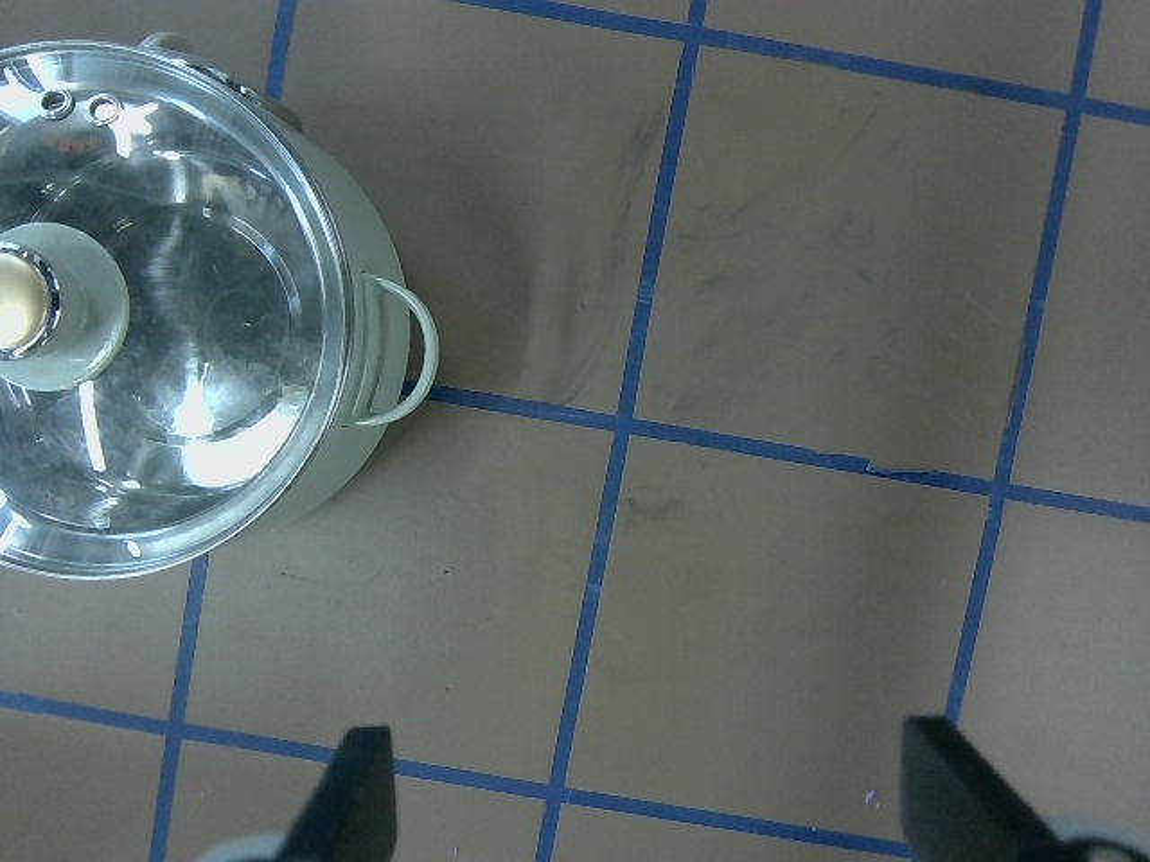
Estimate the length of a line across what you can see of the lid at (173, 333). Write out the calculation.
Actual size ~ 22.6 cm
Edge pixels: (173, 58), (173, 562)
Size in the image = 562 - 58 = 504 px
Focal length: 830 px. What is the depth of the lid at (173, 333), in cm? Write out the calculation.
Distance from the camera = focal length * actual size / size in the image = 830 * 22.6 / 504 = 37.2 cm
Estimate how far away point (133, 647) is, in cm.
51.8
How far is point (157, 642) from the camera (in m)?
0.518
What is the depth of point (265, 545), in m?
0.514
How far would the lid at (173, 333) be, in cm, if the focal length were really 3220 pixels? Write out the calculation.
Distance from the camera = focal length * actual size / size in the image = 3220 * 22.6 / 504 = 144.4 cm
